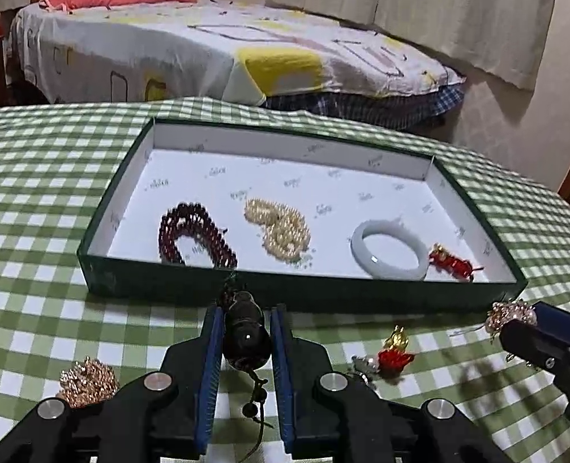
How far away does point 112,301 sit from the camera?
7.68 inches

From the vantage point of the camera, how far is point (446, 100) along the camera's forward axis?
1354mm

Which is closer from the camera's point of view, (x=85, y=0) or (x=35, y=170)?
(x=35, y=170)

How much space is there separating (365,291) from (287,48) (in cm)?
57.7

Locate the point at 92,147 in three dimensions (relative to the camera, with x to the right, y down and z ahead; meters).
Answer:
(-0.210, -0.093, 0.334)

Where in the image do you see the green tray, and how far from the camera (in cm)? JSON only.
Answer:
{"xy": [304, 295], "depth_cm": 20.7}

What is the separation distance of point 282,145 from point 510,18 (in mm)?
1559

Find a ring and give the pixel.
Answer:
(363,364)

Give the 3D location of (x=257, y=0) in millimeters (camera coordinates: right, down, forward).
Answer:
(-149, -1618, 2057)

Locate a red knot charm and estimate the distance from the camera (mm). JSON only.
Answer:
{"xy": [451, 264], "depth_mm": 279}

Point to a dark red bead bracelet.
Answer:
(194,235)

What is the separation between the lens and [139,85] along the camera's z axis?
27.26 inches

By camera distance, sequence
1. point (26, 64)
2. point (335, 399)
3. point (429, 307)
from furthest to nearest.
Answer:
point (26, 64) → point (429, 307) → point (335, 399)

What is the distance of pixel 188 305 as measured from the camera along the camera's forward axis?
20.7 cm

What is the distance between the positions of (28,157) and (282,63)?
45.4cm

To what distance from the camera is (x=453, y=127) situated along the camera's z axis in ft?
5.32

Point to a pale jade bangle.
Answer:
(389,249)

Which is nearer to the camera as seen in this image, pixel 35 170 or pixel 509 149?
pixel 35 170

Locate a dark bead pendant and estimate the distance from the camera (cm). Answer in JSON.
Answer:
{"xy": [246, 337], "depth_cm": 10.7}

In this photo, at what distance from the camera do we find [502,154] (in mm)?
1501

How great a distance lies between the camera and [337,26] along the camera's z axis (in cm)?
155.7

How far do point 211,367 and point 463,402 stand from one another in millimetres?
185

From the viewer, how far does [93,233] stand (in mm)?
196
